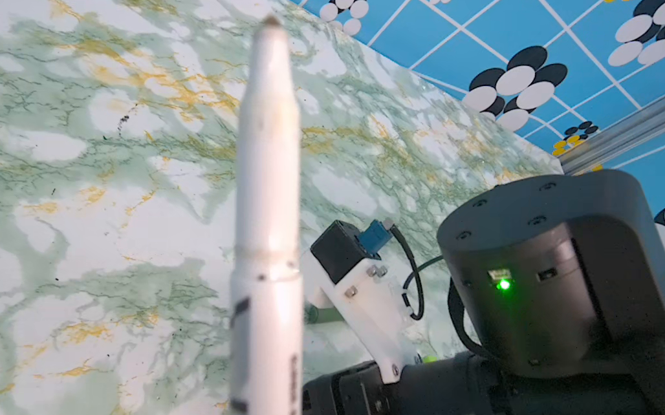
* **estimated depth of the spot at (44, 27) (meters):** 0.316
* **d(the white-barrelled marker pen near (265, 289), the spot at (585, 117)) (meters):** 0.929
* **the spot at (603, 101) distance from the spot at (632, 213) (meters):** 0.777
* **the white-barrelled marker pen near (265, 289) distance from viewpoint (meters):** 0.056
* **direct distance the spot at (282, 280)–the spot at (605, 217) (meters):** 0.142
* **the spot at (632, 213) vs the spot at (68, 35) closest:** spot at (632, 213)
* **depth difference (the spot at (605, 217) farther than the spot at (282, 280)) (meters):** 0.106
